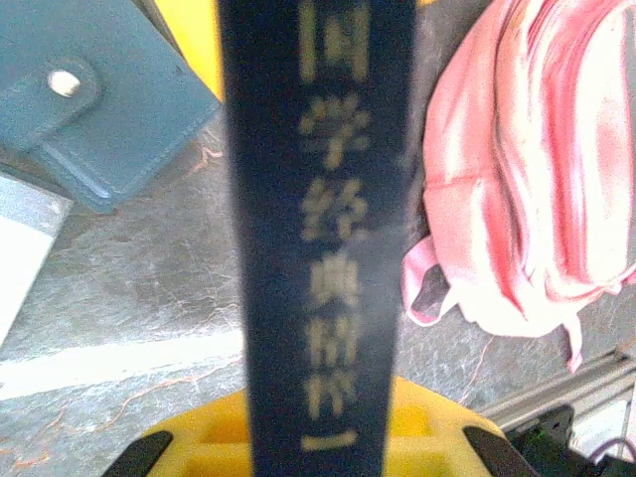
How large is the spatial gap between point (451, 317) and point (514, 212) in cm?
13.0

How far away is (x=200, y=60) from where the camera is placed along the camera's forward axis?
192 millimetres

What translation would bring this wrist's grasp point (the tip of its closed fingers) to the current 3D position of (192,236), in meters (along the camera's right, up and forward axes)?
(-0.068, 0.037, 0.123)

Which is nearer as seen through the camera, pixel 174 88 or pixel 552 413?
pixel 174 88

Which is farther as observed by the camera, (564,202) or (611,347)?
(611,347)

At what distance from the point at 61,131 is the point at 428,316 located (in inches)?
11.34

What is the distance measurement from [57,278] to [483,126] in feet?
0.849

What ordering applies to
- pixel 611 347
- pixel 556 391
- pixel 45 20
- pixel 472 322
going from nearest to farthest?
pixel 45 20 < pixel 472 322 < pixel 556 391 < pixel 611 347

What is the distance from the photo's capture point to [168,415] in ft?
0.743

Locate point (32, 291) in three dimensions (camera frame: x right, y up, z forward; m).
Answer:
(-0.132, -0.024, 0.182)

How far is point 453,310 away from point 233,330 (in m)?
0.208

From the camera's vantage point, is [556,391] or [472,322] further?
[556,391]

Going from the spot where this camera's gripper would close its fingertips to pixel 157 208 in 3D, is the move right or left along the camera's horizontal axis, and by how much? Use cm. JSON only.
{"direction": "left", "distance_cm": 8.3}

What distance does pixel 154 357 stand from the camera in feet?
0.711

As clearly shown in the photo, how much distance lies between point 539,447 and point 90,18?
0.544 metres

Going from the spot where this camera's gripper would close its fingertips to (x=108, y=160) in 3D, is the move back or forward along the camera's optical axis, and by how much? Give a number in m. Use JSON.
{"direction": "forward", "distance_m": 0.081}

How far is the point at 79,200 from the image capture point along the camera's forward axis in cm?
18.2

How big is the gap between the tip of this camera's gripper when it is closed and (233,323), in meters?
0.154

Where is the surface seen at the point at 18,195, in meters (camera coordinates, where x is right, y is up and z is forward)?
(-0.122, 0.018, 0.159)

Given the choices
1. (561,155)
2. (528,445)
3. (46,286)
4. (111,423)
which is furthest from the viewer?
(528,445)

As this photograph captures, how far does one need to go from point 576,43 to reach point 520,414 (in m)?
0.392

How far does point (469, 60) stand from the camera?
0.271 metres

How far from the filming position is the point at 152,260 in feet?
0.681

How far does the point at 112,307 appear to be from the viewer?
0.201 m

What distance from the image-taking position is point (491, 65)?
0.834 feet

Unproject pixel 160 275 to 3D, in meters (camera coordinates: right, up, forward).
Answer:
(-0.083, -0.020, 0.211)

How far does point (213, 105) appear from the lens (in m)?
0.185
